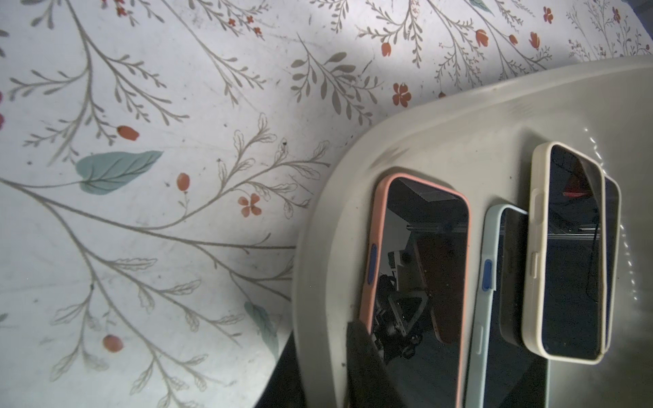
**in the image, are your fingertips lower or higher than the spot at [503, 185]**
lower

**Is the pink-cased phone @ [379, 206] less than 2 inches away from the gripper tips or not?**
no

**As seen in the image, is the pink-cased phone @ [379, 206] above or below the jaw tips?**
above

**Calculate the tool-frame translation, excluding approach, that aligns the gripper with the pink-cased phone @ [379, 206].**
1.2 inches to the right, 1.2 inches up

